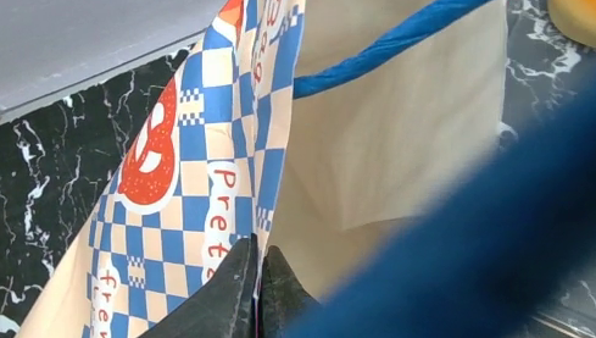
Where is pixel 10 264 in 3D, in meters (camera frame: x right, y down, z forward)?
(-0.225, 0.074, 0.394)

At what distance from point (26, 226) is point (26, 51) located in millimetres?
145

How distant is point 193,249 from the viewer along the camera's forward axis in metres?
0.168

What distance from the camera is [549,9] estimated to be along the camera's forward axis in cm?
41.4

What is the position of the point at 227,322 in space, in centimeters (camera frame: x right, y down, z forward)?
(-1.2, 2.6, 8.6)

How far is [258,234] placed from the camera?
132mm

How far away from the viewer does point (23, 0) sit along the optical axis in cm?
38.9

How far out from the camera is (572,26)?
1.306 ft

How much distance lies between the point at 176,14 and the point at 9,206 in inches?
8.36

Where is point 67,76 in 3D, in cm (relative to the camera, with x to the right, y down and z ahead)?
(-20.2, -8.1, 45.2)

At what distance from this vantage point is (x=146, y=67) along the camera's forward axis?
451 mm

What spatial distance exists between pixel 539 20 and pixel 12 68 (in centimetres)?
43.2

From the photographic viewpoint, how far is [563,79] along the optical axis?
0.403 m

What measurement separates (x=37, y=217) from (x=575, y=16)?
0.435m

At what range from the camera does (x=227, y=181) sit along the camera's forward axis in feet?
0.524

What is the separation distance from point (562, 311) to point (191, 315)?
1.047ft

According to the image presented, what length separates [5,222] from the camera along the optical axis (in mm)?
409

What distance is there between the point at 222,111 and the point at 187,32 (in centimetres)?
32.2
